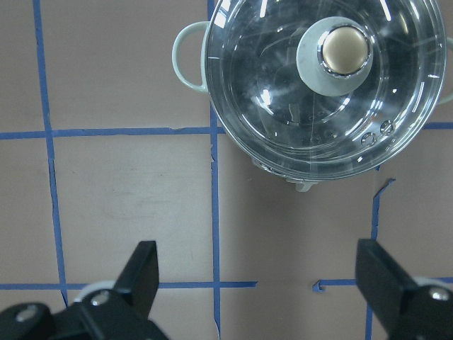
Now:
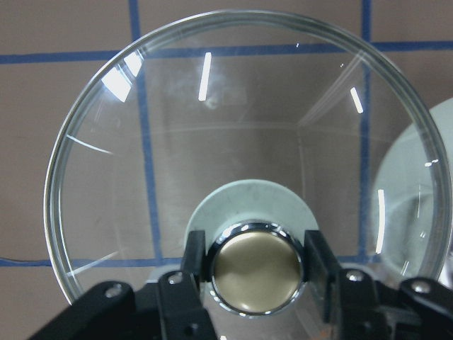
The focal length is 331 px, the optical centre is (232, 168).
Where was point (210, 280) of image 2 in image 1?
moved
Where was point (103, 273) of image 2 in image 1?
out of view
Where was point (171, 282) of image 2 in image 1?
on the gripper
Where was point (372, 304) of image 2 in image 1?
on the gripper
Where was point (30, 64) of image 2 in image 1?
out of view
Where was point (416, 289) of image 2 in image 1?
on the gripper
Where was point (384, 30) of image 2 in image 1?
out of view
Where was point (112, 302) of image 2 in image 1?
on the gripper
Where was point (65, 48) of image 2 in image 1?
out of view
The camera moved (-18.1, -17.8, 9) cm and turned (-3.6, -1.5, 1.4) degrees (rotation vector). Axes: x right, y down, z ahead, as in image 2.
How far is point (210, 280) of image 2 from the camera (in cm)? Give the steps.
Match in image 1: it moved, so can't triangulate
Estimated depth ≈ 14.1 cm
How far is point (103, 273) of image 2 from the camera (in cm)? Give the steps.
Match in image 1: out of view, so can't triangulate
Estimated depth ≈ 37.1 cm
